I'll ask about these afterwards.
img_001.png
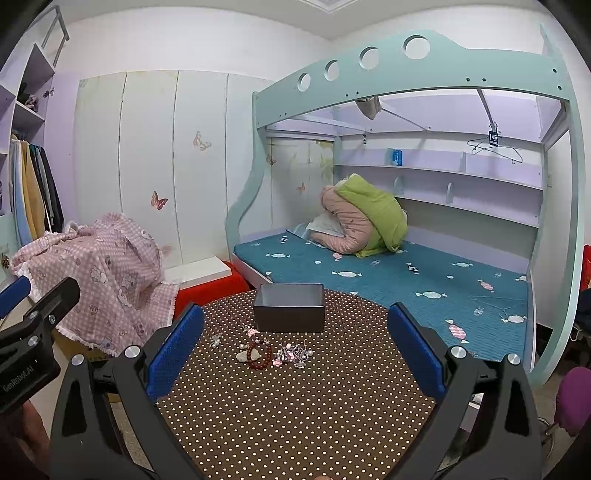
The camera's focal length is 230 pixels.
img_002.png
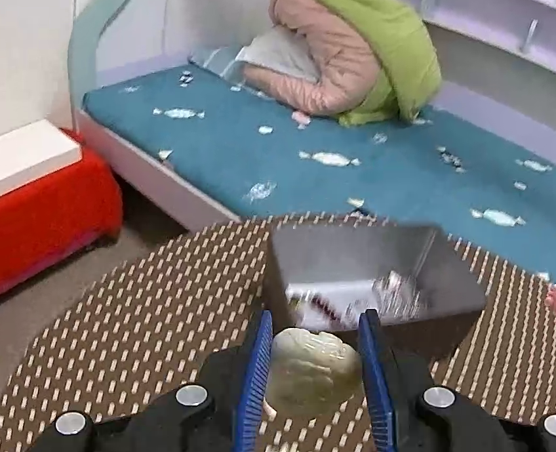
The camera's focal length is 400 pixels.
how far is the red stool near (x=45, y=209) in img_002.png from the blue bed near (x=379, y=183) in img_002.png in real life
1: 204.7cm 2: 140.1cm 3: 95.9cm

3: 95.9cm

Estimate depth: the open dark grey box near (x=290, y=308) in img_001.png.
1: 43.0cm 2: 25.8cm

1: 43.0cm

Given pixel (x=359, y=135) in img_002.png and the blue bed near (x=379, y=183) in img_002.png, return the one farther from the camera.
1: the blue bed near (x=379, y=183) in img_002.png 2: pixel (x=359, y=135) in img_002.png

2: pixel (x=359, y=135) in img_002.png

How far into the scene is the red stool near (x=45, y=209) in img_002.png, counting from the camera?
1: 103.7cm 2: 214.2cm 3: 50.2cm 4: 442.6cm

1: 103.7cm

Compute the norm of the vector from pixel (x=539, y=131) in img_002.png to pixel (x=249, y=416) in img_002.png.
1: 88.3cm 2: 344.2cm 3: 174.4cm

3: 174.4cm

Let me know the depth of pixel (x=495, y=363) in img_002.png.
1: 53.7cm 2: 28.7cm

2: 28.7cm

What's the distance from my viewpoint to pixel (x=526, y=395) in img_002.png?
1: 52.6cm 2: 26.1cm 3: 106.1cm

2: 26.1cm

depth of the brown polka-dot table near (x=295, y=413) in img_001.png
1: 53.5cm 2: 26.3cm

2: 26.3cm

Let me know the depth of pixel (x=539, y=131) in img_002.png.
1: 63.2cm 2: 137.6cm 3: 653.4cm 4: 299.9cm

2: 137.6cm

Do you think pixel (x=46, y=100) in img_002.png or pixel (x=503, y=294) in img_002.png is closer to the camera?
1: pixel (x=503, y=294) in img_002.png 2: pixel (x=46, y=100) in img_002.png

1: pixel (x=503, y=294) in img_002.png

